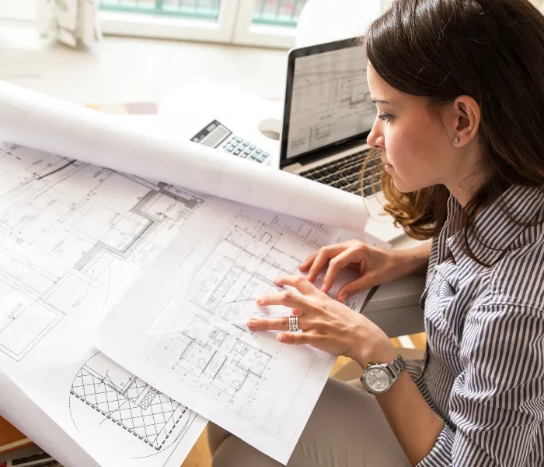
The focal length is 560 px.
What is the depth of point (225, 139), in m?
1.098
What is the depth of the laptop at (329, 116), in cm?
110.7
